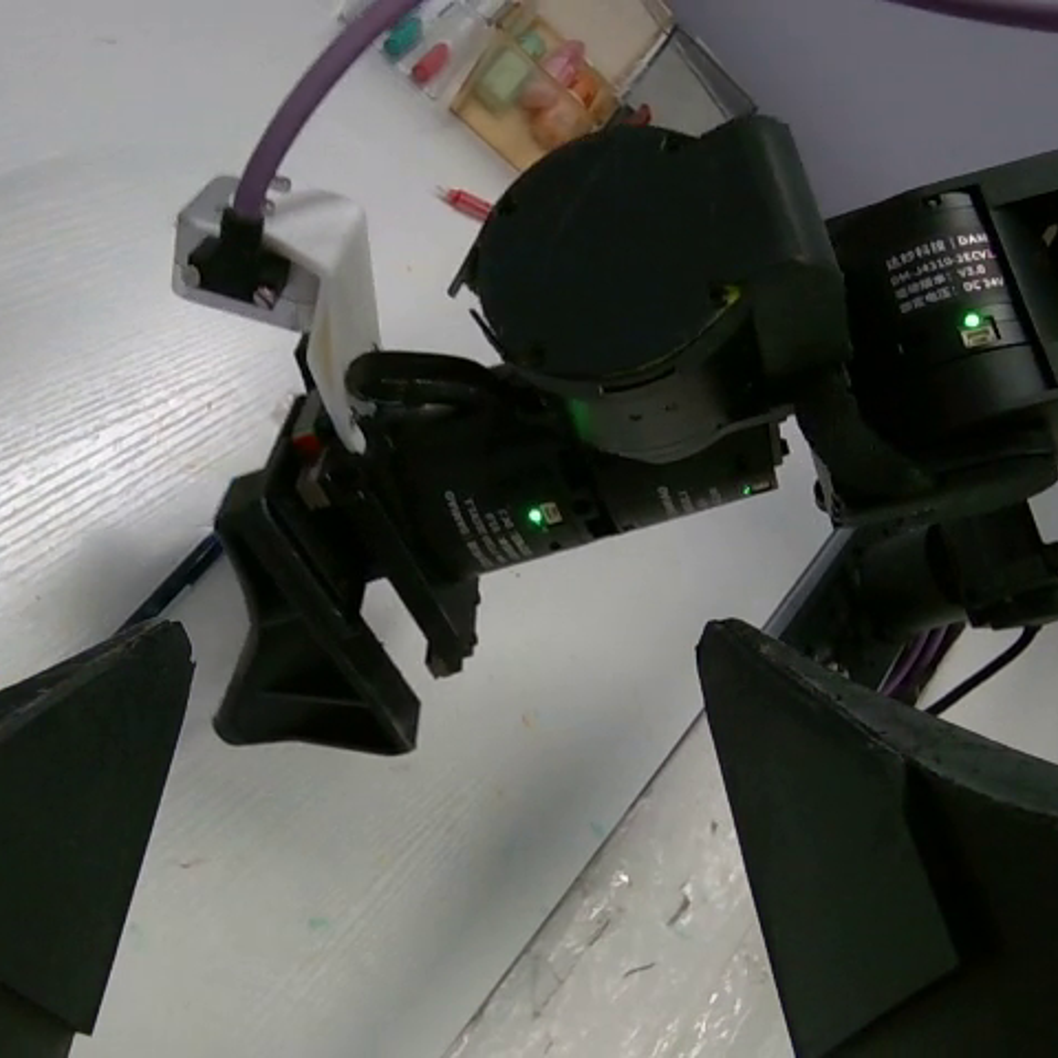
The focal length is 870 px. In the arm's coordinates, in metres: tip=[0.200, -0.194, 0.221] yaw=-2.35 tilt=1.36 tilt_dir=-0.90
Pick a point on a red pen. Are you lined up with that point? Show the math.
Red pen: at (466, 203)
Where the gripper would land if lowered vertically: (183, 798)
Error right in the image ≈ 0.112 m
Error up in the image ≈ 0.339 m
Image right, in the arm's axes = (cos(yaw), sin(yaw)) = (cos(-2.35), sin(-2.35)) = (-0.703, -0.711)
Image up, in the arm's axes = (-sin(yaw), cos(yaw)) = (0.711, -0.703)
Move = error right * image right + error up * image up = 0.112 * (-0.703, -0.711) + 0.339 * (0.711, -0.703) = (0.162, -0.318) m
Goal = tip + move = (0.200, -0.194) + (0.162, -0.318) = (0.362, -0.512) m
Length of the move = sqrt(0.162^2 + (-0.318)^2) = 0.357 m
Lined up (within 0.02 m)? 0.357 >= 0.02, so no
